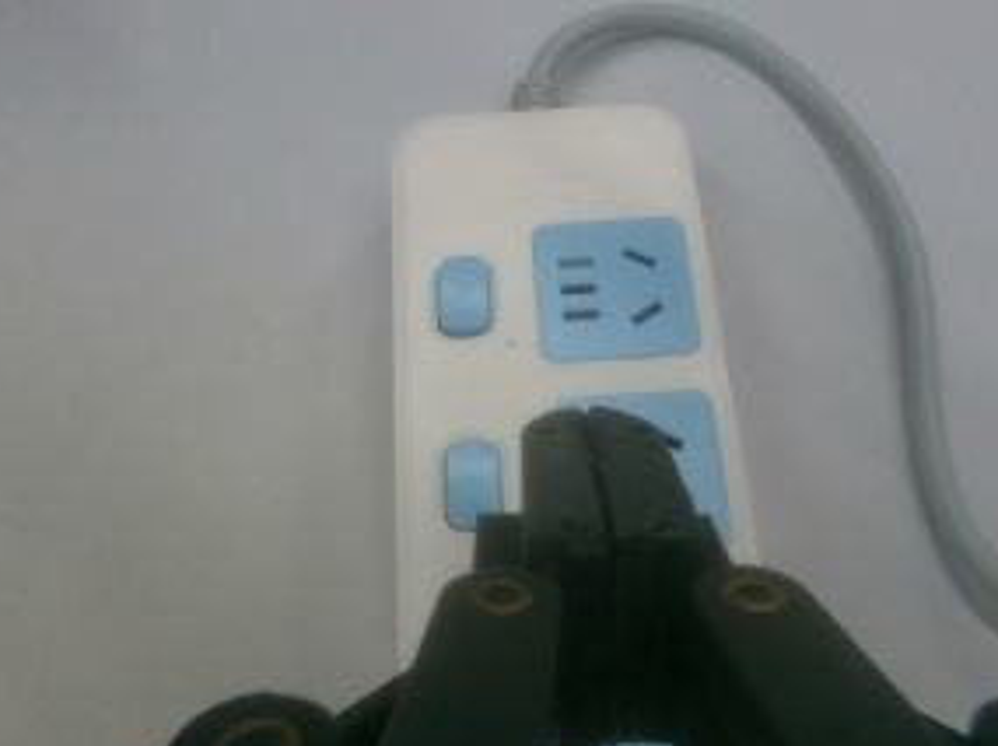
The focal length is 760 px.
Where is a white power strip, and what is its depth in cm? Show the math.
Location: (548, 173)
Edges: (398, 390), (723, 370)
Size in pixels = sqrt((723 - 398)**2 + (390 - 370)**2) = 326 px
Real size ~ 6.9 cm
Depth = focal length * real size / size in pixels = 760 * 6.9 / 326 = 16.1 cm
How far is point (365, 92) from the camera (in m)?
0.221
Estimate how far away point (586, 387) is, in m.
0.159
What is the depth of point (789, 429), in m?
0.186
